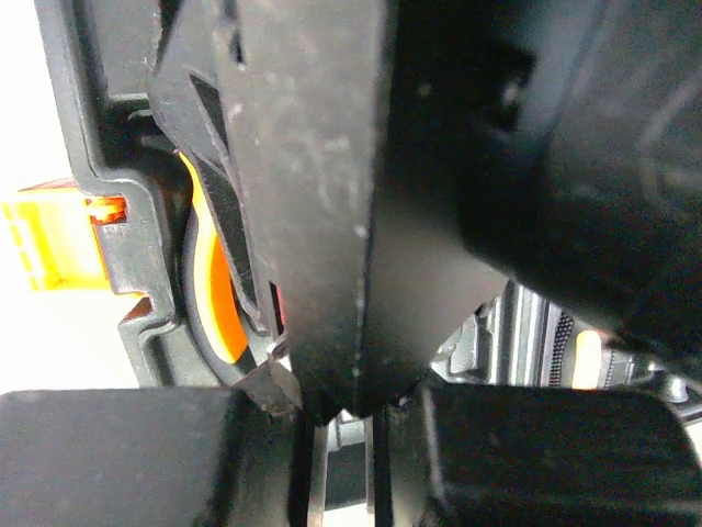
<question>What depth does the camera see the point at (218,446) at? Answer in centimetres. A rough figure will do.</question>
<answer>approx. 3 centimetres</answer>
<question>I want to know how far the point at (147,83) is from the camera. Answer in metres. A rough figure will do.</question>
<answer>approx. 0.10 metres</answer>
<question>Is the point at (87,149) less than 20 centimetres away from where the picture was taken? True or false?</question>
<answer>true</answer>
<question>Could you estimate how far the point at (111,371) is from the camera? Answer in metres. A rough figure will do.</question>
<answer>approx. 0.17 metres</answer>
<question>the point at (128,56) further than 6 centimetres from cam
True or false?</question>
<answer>true</answer>
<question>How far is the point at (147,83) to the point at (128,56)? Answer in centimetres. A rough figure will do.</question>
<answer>approx. 3 centimetres</answer>
